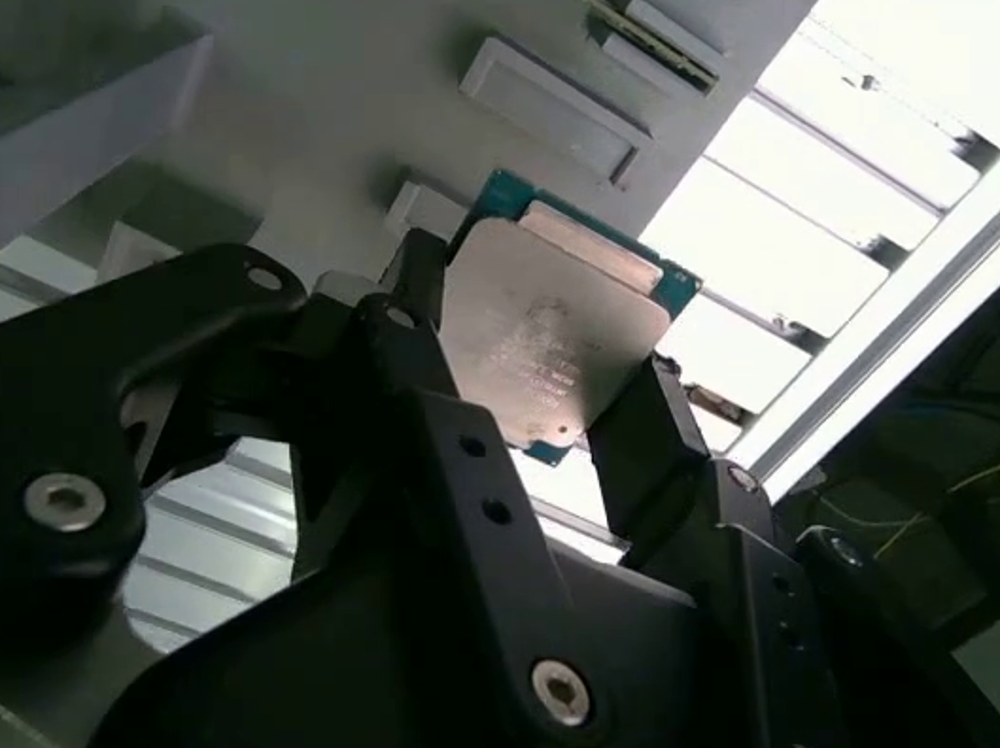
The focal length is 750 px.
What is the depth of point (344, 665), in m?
0.06
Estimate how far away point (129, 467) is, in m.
0.07
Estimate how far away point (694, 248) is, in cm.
25.4
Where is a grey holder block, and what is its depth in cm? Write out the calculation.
Location: (505, 82)
Edge pixels: (474, 61), (634, 158)
Size in the image = sqrt((634 - 474)**2 + (158 - 61)**2) = 187 px
Actual size ~ 5.4 cm
Depth = focal length * actual size / size in the image = 750 * 5.4 / 187 = 21.7 cm
